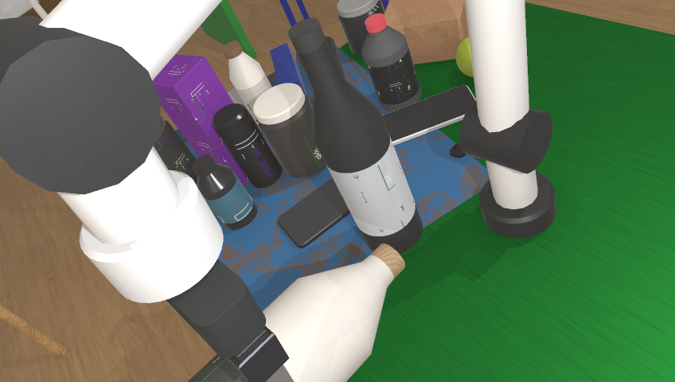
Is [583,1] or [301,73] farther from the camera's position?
[583,1]

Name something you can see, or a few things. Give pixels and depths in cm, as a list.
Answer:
- bottle (224, 193): 73.4 cm
- can (247, 145): 76.1 cm
- box (429, 27): 84.6 cm
- phone (428, 114): 79.4 cm

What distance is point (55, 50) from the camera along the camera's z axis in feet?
0.63

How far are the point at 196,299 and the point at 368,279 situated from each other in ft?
0.63

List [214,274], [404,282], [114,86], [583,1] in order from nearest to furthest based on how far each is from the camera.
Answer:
[114,86] → [214,274] → [404,282] → [583,1]

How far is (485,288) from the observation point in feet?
1.89

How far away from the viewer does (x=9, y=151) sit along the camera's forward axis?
0.635 feet

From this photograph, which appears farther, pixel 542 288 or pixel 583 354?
pixel 542 288

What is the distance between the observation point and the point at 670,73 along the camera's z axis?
69.2cm

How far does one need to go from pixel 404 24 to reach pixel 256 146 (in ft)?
1.05

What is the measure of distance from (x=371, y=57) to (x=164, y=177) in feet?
1.85

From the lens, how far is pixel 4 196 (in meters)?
2.53

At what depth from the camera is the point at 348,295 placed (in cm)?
41.9

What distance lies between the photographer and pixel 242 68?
33.02 inches

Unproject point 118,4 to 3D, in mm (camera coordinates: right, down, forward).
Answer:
(-91, -77, 218)

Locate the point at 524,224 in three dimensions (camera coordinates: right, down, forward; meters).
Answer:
(0.205, 0.036, 0.581)

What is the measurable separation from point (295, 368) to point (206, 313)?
137mm

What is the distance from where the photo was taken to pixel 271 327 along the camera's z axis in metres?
0.40
